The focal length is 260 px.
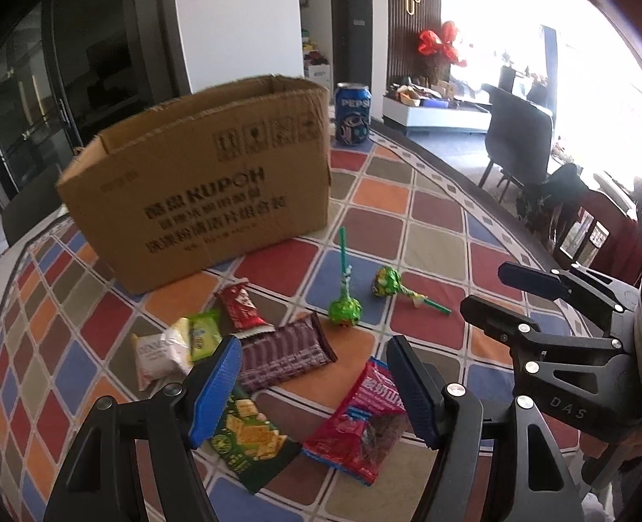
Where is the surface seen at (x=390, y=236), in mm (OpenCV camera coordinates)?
(75, -27, 272)

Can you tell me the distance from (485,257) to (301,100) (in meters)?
0.246

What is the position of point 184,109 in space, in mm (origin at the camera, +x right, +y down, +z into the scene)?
(-157, -180, 232)

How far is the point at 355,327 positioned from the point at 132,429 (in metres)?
0.174

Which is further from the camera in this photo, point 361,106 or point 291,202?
point 361,106

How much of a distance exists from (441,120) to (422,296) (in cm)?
257.0

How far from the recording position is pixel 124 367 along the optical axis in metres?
0.172

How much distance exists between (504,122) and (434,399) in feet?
4.637

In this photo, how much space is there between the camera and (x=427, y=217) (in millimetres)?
294

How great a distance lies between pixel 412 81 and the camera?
1.965 m

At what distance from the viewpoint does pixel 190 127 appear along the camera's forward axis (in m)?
0.143

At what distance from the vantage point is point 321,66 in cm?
270.2

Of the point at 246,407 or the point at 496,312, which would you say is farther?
the point at 246,407

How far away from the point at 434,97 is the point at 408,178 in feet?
7.544

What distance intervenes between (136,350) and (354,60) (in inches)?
135.33

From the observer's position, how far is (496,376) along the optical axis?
0.162m

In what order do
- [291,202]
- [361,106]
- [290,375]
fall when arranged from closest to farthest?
[290,375], [291,202], [361,106]

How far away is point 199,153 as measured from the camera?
0.523 feet

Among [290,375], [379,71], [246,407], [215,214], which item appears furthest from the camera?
[379,71]

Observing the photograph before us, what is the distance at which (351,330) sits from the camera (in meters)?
0.201

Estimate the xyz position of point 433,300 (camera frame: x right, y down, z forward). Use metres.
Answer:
(0.103, 0.035, 0.217)

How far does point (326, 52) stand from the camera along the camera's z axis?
263.0 centimetres

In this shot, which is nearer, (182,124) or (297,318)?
(182,124)
